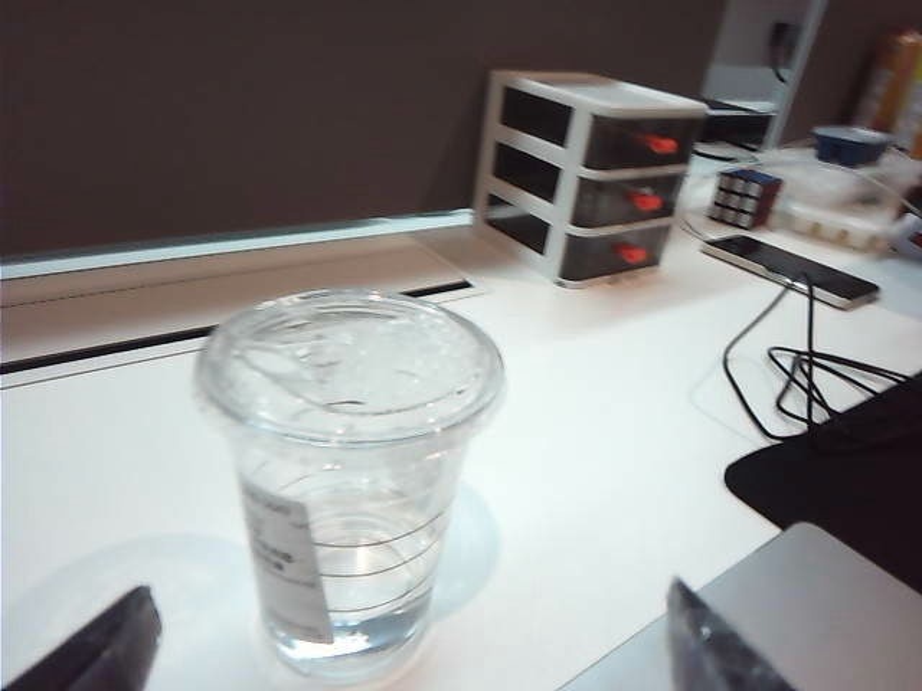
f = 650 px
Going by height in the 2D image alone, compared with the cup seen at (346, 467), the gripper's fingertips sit lower.
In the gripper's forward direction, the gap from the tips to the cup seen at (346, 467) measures 7.7 cm.
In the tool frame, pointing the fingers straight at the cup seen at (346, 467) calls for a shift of 2.7 cm to the left and 3.8 cm down.
